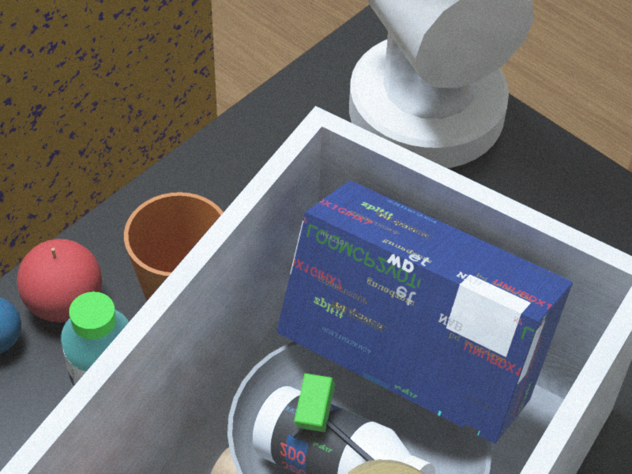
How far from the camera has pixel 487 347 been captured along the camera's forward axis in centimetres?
84.7

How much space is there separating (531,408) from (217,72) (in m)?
1.307

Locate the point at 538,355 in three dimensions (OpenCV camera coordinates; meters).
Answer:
(0.142, 0.075, 0.872)

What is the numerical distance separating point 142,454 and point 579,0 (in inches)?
63.61

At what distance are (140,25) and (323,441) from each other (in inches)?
26.32

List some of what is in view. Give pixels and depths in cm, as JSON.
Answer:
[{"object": "block", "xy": [314, 402], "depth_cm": 84.9}]

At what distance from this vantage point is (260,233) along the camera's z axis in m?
0.917

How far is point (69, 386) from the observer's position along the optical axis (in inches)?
39.21

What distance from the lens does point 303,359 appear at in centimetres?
94.5

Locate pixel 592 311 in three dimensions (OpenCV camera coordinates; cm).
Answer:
(18.3, 5.0, 90.6)

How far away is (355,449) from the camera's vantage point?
84.0 cm

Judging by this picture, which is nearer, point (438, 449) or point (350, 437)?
point (350, 437)

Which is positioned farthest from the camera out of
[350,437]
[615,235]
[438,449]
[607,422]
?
[615,235]

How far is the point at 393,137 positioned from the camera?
110.9cm

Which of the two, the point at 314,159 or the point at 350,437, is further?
the point at 314,159

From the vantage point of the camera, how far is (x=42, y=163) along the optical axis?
55.35 inches

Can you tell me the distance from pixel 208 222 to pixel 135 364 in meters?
0.201

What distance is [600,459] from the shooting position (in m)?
0.970
